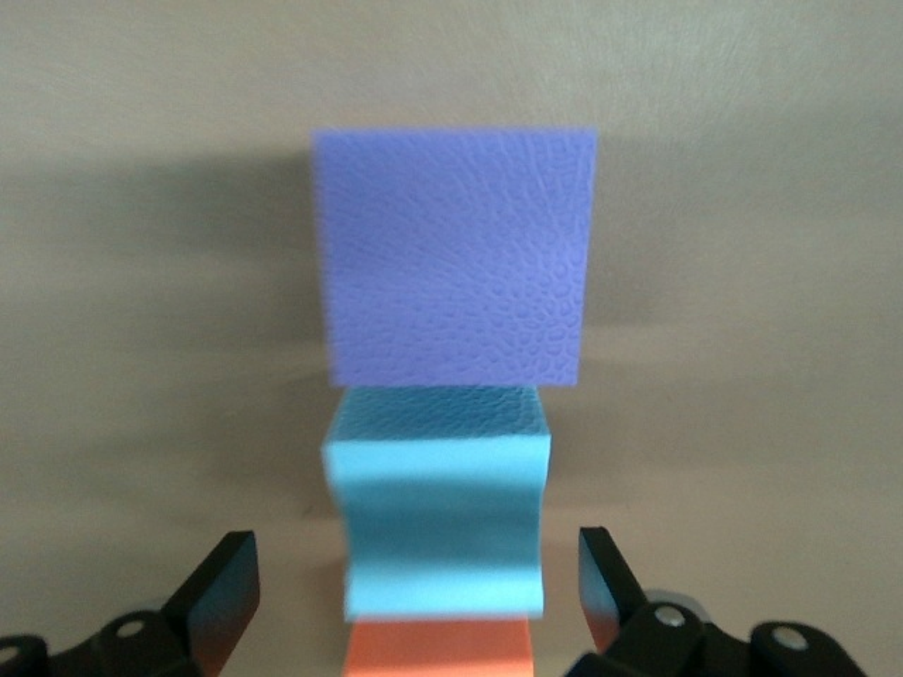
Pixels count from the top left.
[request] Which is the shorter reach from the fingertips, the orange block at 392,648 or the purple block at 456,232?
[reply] orange block
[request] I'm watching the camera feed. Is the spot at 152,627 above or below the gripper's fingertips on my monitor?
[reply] below
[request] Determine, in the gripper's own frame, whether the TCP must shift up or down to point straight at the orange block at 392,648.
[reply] down
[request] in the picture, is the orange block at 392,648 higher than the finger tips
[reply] no
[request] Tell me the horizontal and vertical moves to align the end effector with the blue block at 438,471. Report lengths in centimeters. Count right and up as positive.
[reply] [0.6, 2.8]
